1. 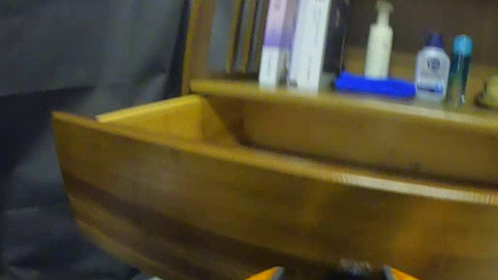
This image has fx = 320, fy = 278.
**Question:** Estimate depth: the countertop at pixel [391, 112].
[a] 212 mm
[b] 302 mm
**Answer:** b

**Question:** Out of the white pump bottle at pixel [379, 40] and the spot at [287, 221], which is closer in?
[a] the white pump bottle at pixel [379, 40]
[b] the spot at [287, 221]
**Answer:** b

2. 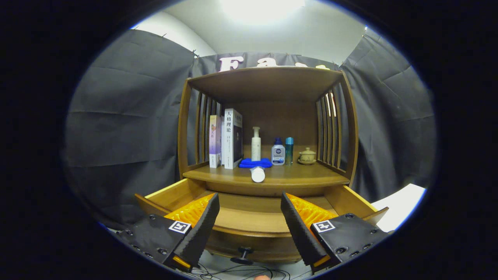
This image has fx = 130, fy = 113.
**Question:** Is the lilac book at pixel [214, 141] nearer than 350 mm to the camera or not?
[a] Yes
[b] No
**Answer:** b

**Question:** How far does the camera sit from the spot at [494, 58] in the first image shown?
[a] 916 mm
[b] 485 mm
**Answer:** b

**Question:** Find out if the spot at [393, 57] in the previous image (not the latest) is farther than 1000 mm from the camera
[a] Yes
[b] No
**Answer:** b

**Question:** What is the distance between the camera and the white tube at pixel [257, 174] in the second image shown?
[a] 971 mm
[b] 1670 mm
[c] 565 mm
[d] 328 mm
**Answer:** d

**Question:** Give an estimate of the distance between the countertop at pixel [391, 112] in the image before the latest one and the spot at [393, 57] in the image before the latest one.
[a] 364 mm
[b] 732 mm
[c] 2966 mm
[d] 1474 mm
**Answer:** a

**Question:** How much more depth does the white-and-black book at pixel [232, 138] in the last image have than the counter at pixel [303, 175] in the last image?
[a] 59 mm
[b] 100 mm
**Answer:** b

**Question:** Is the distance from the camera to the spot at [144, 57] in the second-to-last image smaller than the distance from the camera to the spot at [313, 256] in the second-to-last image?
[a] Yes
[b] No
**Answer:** b

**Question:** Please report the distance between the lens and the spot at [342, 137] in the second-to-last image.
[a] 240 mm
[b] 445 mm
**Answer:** b

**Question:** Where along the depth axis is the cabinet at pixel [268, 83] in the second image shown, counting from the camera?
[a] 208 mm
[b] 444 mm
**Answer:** b

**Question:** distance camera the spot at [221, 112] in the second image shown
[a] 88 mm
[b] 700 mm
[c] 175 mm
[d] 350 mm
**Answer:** b

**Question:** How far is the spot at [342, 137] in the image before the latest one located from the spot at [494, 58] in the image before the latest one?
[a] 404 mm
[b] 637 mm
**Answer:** a

